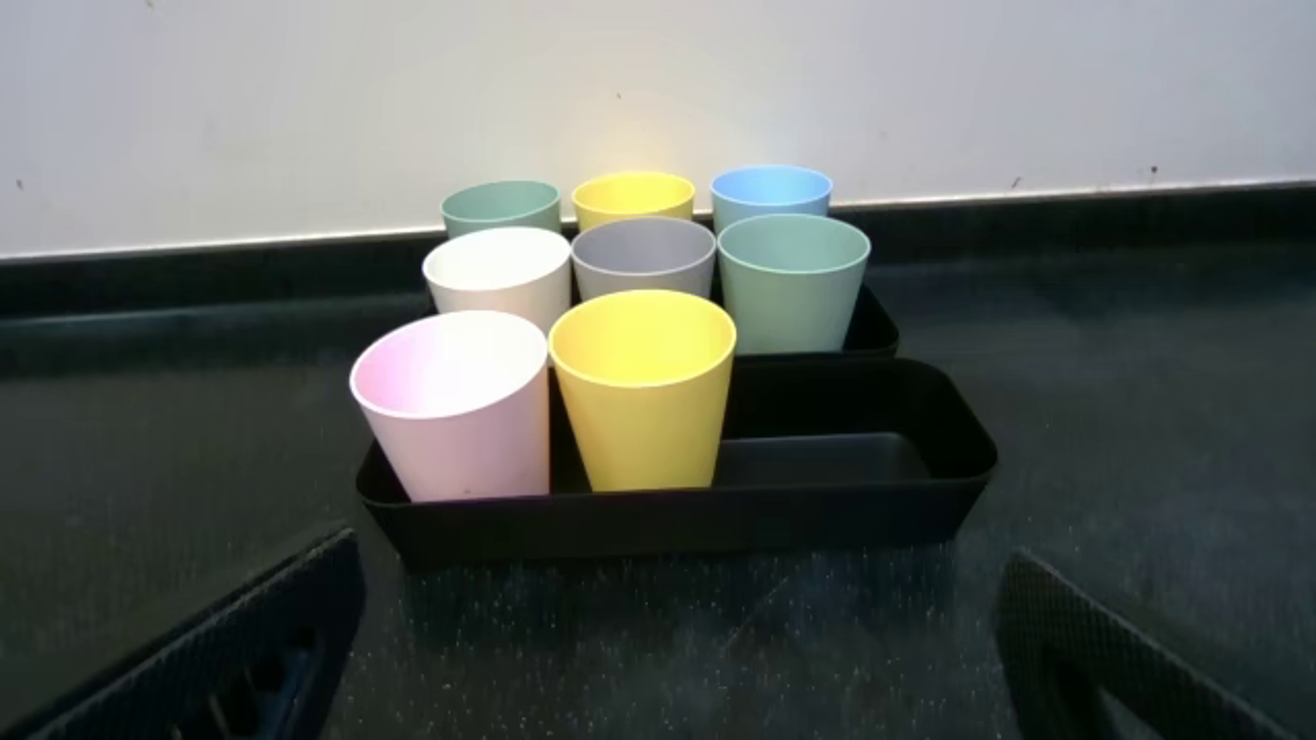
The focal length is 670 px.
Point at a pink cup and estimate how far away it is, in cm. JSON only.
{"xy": [449, 377], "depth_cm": 29.1}
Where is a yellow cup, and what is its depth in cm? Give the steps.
Pixel: (642, 342)
Endpoints: (642, 290), (642, 488)
Size in pixels = 488 - 290 = 198 px
Actual size ≈ 8.7 cm
Distance from the camera = focal length × actual size / size in pixels = 670 × 8.7 / 198 = 29.4 cm
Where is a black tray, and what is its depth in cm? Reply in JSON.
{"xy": [856, 459], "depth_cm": 33.4}
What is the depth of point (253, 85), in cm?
44.8
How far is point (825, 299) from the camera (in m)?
0.324
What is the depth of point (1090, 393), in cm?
37.4
